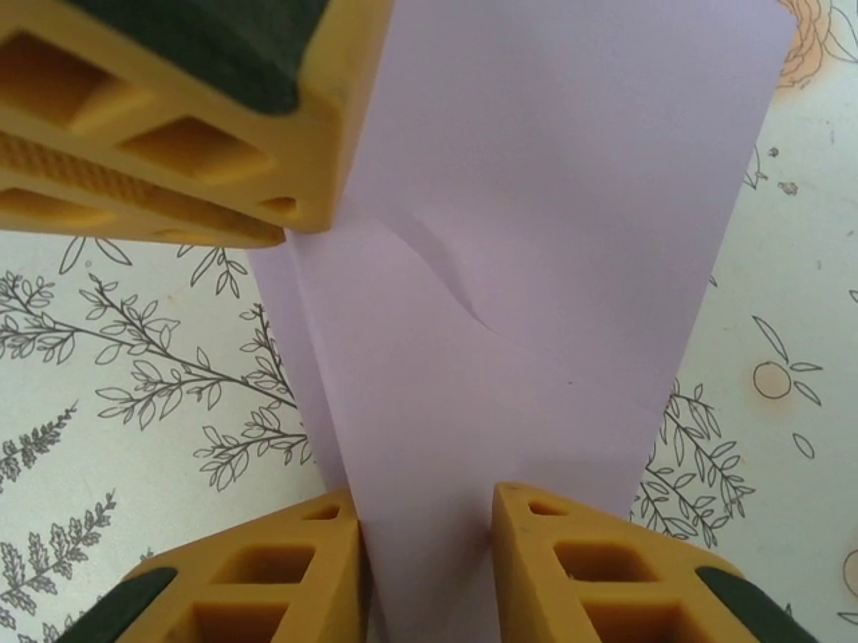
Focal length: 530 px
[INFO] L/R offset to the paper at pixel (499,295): Right by 1.3 cm
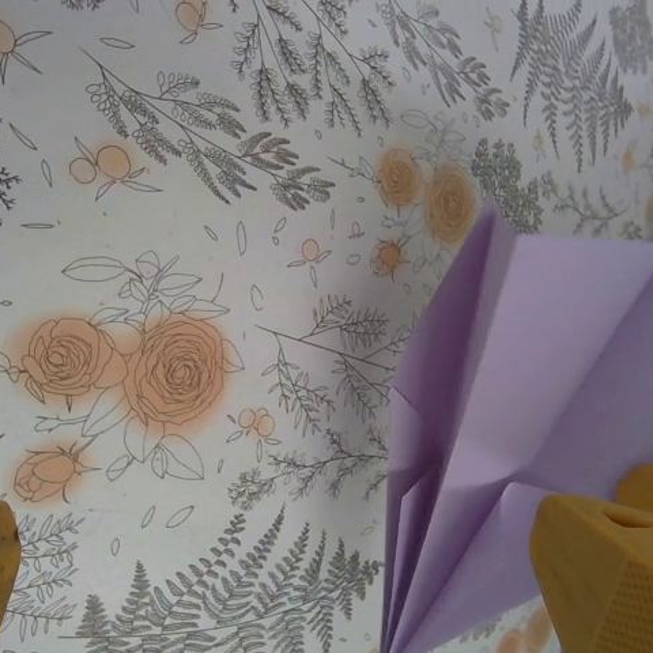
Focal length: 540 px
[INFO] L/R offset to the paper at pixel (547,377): Right by 9.9 cm
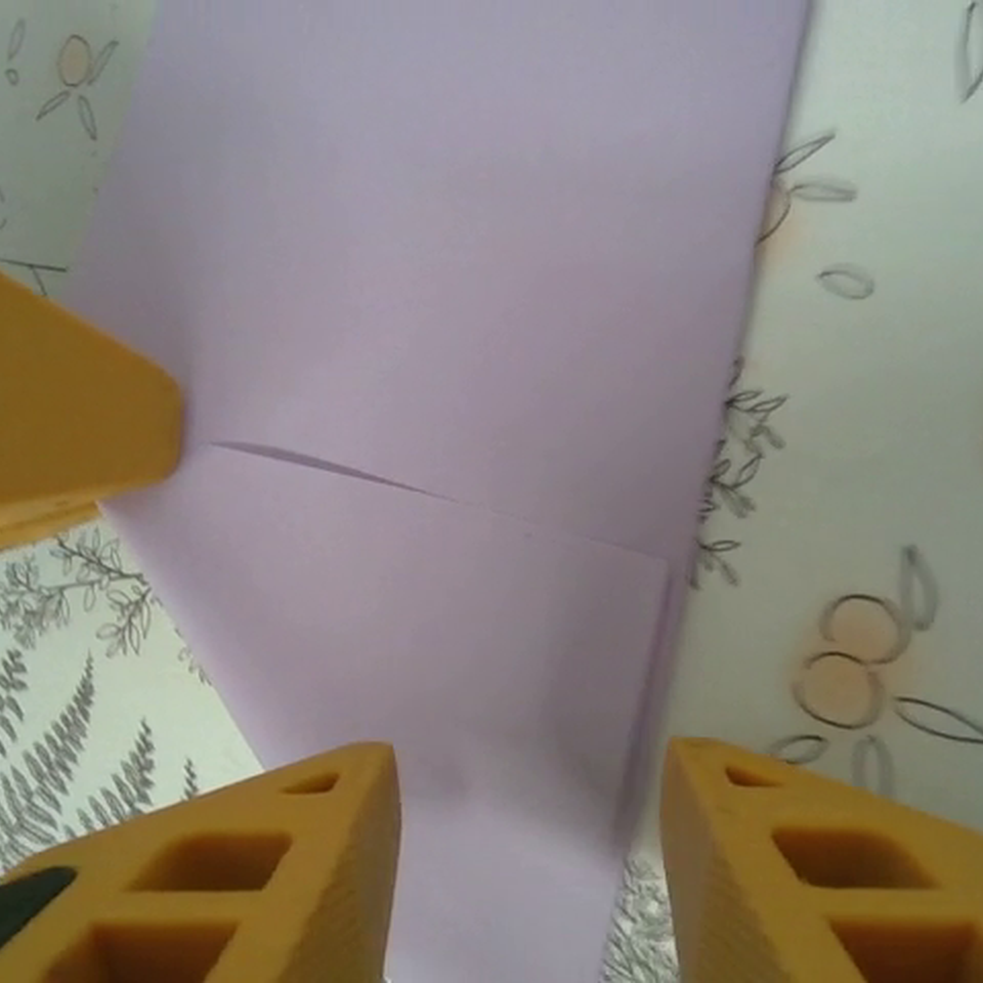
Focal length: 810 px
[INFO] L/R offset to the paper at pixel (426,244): Left by 1.5 cm
